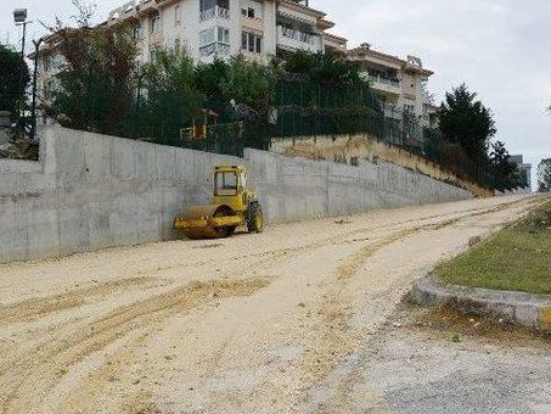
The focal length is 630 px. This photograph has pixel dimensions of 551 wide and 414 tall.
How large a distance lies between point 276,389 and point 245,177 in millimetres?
17057

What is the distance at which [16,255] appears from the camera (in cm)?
1442

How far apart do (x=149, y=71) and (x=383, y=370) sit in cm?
2234

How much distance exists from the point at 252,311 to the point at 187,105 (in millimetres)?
15547

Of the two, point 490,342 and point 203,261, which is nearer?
point 490,342

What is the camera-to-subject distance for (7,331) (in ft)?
23.9

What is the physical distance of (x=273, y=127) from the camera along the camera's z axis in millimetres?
28737

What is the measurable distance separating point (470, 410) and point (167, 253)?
11.9m

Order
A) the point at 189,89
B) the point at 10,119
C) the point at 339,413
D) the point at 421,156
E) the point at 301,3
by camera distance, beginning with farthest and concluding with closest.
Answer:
1. the point at 301,3
2. the point at 421,156
3. the point at 189,89
4. the point at 10,119
5. the point at 339,413

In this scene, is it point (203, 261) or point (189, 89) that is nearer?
point (203, 261)

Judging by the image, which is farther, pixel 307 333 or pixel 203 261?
pixel 203 261

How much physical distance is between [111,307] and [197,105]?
51.0 ft

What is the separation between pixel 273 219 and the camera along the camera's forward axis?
26.6 metres

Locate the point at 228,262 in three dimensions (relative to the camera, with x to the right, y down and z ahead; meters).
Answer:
(-1.02, 1.19, 13.64)

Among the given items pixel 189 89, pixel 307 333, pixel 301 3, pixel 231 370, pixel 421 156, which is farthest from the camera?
pixel 301 3

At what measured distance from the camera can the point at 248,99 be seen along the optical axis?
107 feet

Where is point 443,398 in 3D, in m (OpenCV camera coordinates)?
(1.27, 1.45, 4.88)

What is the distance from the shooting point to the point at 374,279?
1038 cm

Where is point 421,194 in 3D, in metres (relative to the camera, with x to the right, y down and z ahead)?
(9.48, -0.84, 41.42)

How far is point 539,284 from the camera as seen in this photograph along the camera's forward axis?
7810 mm

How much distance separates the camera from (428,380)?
5326 mm

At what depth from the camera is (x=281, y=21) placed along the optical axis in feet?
177

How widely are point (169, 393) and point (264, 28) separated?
1892 inches
